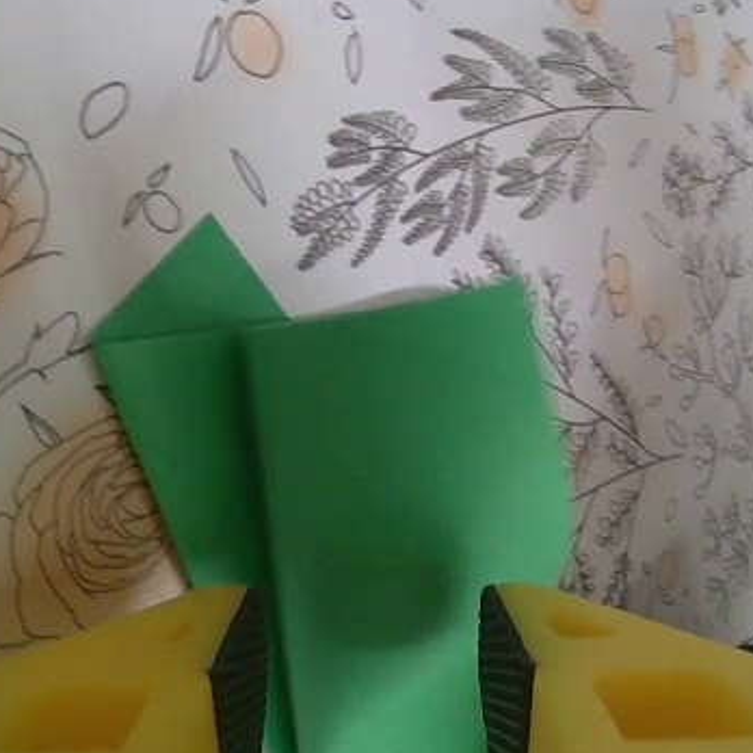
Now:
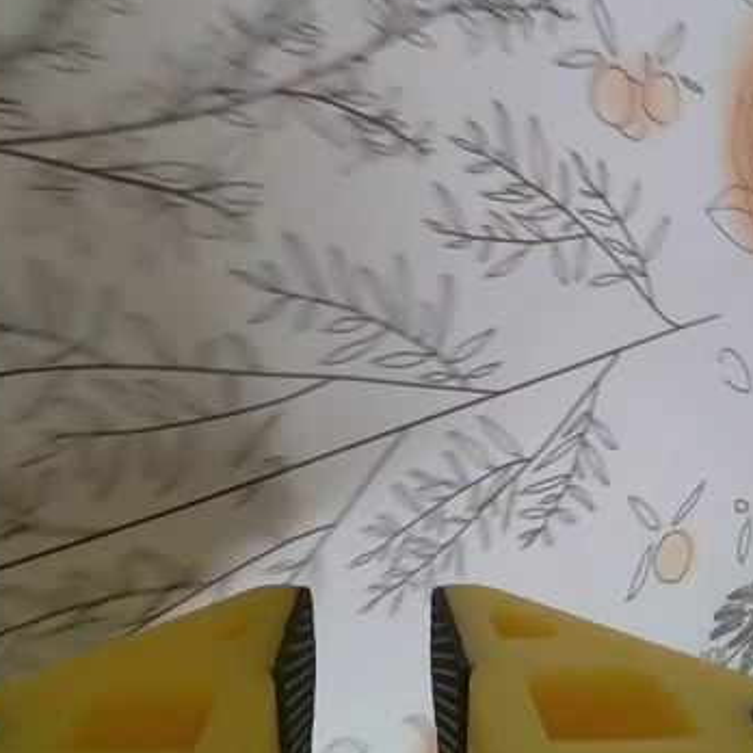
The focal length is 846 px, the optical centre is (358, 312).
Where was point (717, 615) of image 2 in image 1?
[333, 139]
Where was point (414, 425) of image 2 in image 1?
out of view
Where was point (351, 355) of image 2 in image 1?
out of view
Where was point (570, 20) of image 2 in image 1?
out of view
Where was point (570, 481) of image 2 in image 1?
out of view
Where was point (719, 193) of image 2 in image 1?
out of view
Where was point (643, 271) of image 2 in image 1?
out of view
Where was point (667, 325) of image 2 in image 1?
out of view
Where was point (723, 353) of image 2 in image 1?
out of view
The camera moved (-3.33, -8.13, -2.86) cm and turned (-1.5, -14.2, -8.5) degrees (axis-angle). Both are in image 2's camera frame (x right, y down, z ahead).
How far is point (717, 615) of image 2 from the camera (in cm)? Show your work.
In image 1: (333, 139)
Lens distortion: small
Corrected for the turn = (333, 139) rotated by (1.5, 14.2, 8.5) degrees = (574, 125)
Shift in y = 125 - 615 = -490 px
Pixels from centre = 125 - 312 = -187 px
Depth = (focal length × move down - pixels from centre × move ahead) / shift = (846 × (-8.13) - (-187) × (-2.86)) / (-490) = (-6877.98 - 534.82) / (-490) = -7412.8 / (-490) = 15.1 cm
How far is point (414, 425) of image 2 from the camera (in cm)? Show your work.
In image 1: out of view, so can't triangulate
Depth ≈ 11.5 cm
